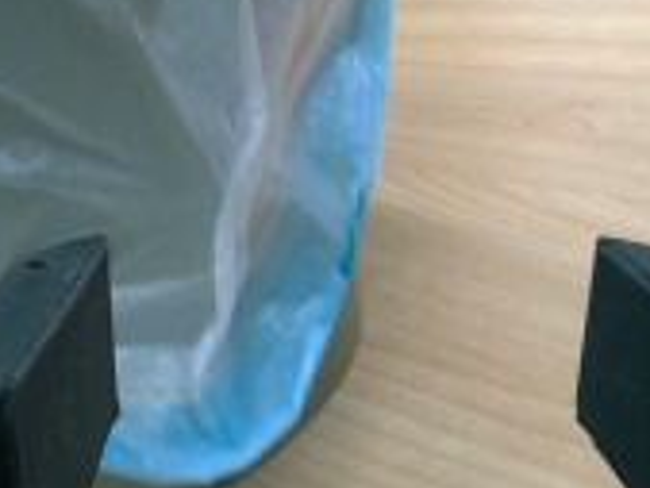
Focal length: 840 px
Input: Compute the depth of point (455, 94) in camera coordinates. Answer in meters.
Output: 0.410m
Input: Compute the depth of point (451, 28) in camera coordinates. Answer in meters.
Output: 0.487m
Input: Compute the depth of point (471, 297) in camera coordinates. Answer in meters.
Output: 0.278m
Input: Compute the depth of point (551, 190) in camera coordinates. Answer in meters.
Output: 0.320m
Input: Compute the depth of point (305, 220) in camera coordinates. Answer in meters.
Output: 0.195m
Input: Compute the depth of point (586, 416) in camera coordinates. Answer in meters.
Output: 0.107m
